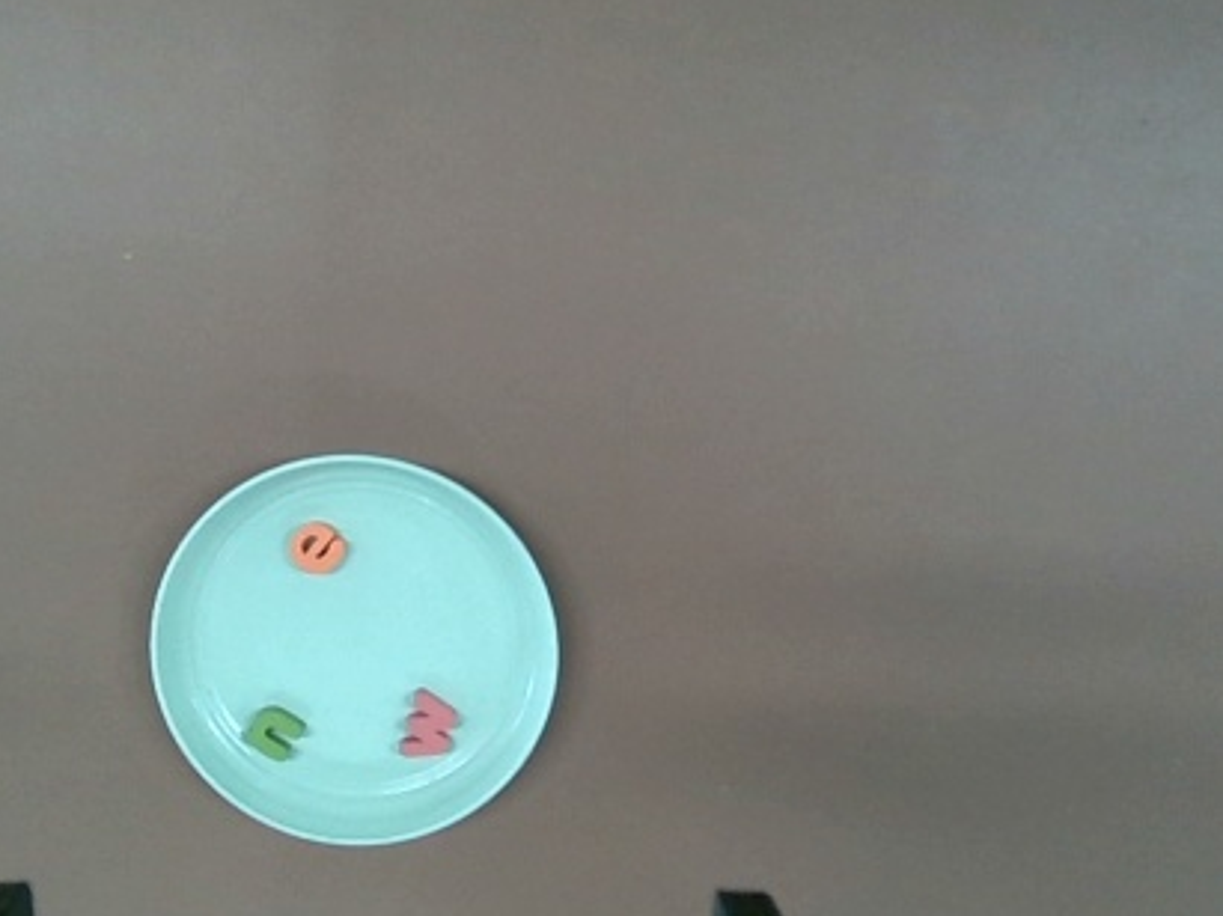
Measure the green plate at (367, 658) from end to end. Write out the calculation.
True size ≈ 19.9 cm
Opposite edges: (150, 651), (557, 651)
Apparent size = 557 - 150 = 407 px
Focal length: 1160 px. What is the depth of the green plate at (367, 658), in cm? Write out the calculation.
Depth = focal length · true size / apparent size = 1160 · 19.9 / 407 = 56.7 cm
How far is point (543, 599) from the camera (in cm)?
55.4
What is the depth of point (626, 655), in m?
0.579
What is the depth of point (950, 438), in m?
0.554
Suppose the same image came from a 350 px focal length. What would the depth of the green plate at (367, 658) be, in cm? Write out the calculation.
Depth = focal length · true size / apparent size = 350 · 19.9 / 407 = 17.1 cm
